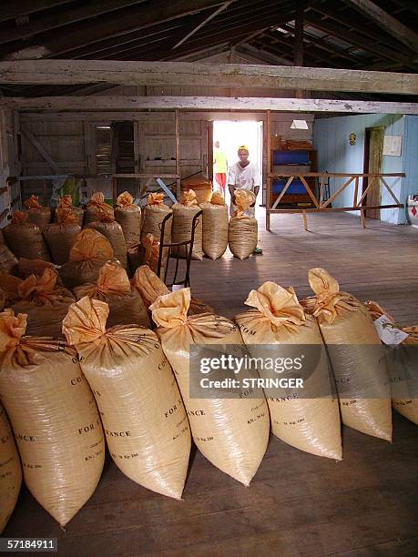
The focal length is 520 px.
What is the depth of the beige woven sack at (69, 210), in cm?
505.1
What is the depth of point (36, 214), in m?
5.055
